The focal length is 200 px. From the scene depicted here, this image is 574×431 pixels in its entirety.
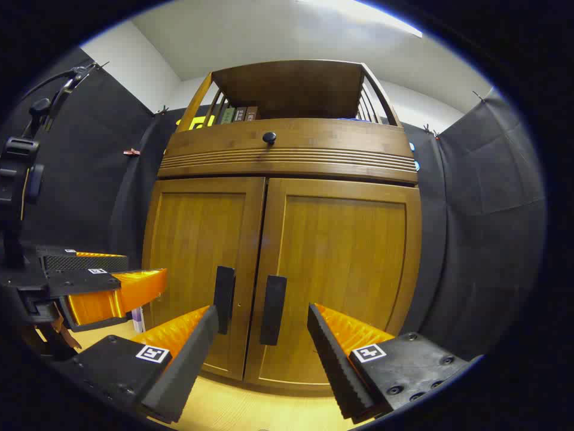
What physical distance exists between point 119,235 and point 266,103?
106.1 centimetres

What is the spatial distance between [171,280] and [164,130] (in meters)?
1.120

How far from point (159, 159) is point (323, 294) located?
44.38 inches

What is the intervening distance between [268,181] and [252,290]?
0.224 meters

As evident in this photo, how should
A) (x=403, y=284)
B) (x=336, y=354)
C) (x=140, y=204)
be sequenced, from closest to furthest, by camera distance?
(x=336, y=354) < (x=403, y=284) < (x=140, y=204)

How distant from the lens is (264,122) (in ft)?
1.231

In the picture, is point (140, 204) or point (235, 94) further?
point (140, 204)

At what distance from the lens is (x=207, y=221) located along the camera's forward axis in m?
0.334

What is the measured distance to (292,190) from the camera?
0.321m

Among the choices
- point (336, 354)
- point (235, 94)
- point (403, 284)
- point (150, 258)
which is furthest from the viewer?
point (235, 94)

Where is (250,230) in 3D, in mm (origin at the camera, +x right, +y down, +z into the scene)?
(-62, 28, 320)

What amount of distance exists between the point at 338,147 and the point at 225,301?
1.190ft

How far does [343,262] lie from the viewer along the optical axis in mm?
283

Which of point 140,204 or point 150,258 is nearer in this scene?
point 150,258

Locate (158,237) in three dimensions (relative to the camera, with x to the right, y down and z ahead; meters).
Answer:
(-0.270, 0.052, 0.338)

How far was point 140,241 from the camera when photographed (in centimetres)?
85.7

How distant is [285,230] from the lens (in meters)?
0.308

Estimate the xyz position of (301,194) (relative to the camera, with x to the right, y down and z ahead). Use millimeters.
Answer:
(24, -40, 318)

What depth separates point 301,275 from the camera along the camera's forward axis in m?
0.288

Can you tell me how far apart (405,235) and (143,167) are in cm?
126.1

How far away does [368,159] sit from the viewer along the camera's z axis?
31.6 cm

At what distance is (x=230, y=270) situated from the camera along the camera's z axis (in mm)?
273

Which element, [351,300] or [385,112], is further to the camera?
[385,112]
